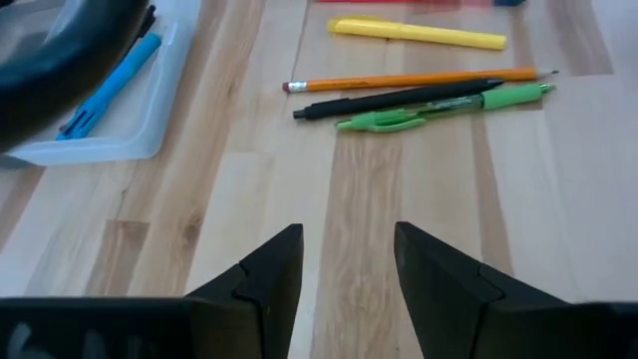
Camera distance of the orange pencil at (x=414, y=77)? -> about 234 mm
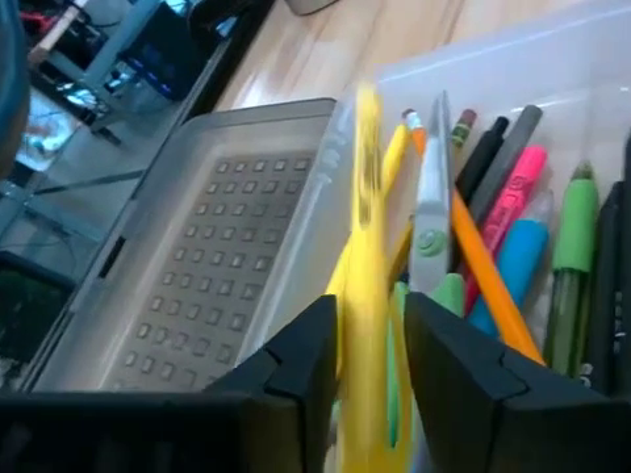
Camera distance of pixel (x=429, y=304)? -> about 96 mm
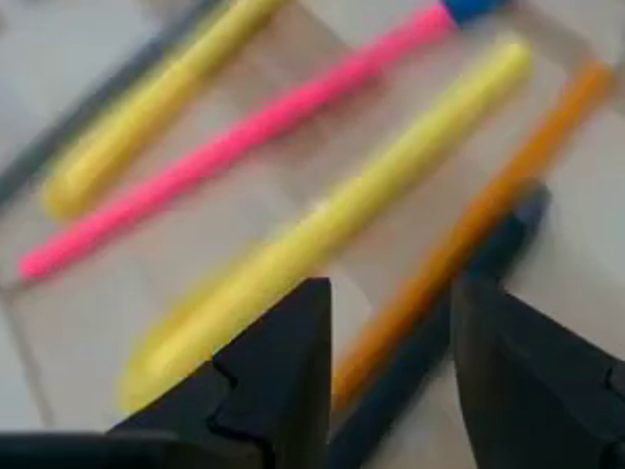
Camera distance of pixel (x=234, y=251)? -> about 187 mm
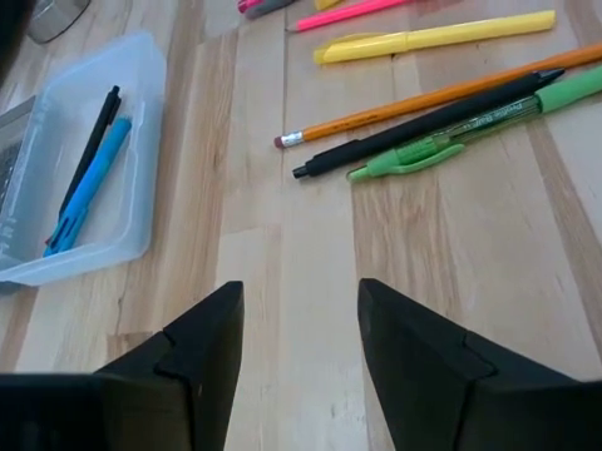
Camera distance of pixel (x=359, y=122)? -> about 249 mm
